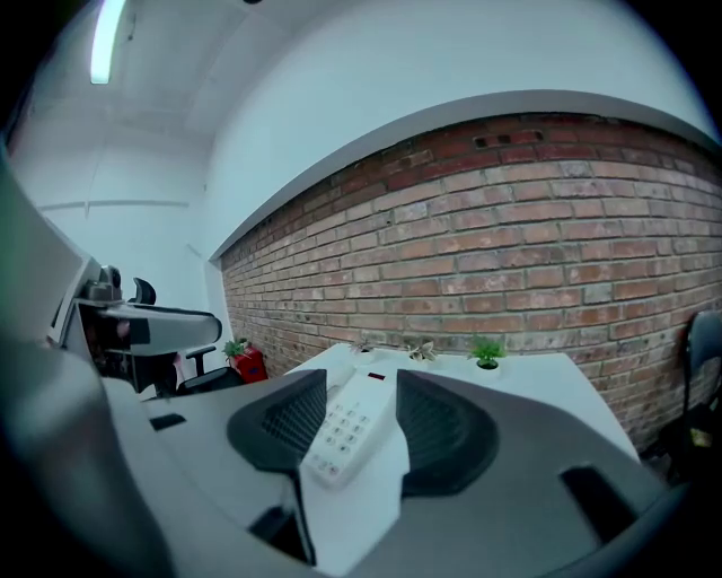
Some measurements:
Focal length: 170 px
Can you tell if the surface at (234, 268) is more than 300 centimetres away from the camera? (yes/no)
No.
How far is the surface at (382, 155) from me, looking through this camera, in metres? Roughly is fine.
About 0.50 metres from the camera.
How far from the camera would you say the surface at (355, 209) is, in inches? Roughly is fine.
Approximately 23 inches.
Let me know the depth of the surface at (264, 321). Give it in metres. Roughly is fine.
It's 1.07 metres away.
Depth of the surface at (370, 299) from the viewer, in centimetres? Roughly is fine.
Estimated at 60 centimetres.
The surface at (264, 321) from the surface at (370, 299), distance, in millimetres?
approx 864 millimetres
